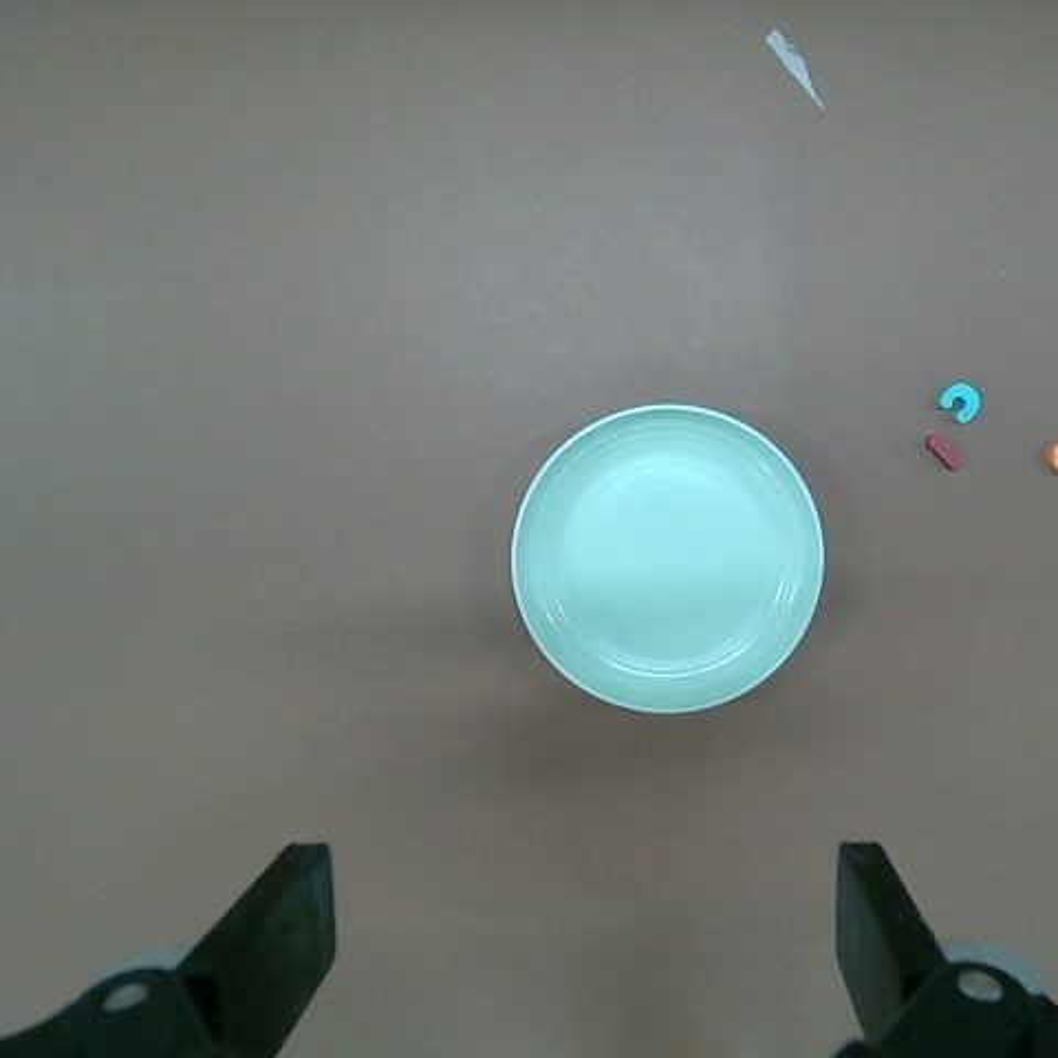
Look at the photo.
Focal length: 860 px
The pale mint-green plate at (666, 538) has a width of 20 centimetres.
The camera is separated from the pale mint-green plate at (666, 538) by 56 centimetres.
